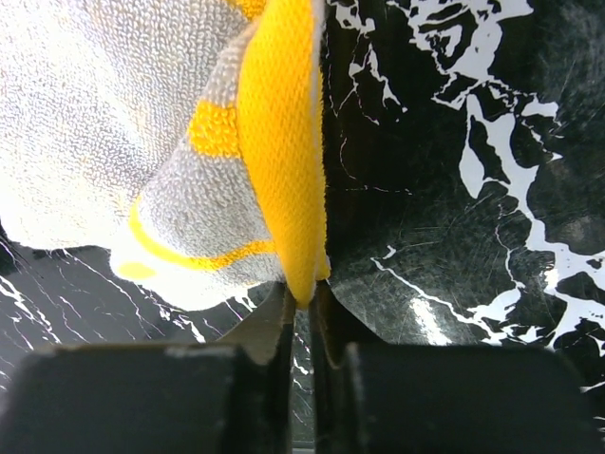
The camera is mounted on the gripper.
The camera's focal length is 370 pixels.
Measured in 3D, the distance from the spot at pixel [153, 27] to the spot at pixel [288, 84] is 1.9 in.
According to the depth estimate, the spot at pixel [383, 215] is 5.0 in from the camera.
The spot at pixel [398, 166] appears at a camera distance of 4.5 in.
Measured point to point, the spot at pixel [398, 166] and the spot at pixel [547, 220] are 1.8 in apart.
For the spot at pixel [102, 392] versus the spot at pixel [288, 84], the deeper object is the spot at pixel [288, 84].
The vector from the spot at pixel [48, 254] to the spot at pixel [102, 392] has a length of 8.6 in.
